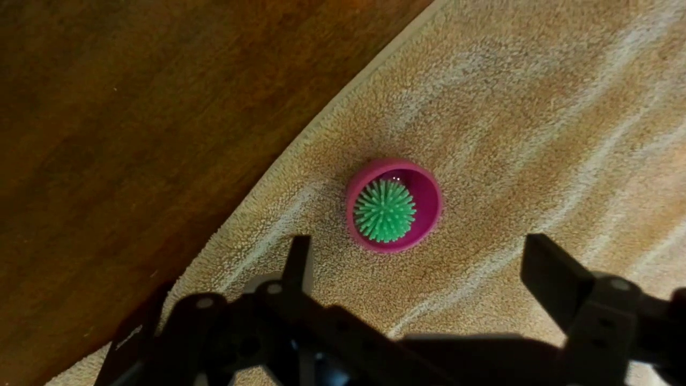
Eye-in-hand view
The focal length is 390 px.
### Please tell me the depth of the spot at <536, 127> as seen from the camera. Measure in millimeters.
It's 261 millimeters away.

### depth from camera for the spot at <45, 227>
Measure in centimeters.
It's roughly 24 centimeters from the lens.

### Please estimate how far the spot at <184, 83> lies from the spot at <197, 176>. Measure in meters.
0.06 meters

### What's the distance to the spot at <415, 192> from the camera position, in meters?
0.24 meters or so.

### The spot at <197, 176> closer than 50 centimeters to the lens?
yes

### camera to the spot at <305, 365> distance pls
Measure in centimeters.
It's roughly 10 centimeters from the lens.

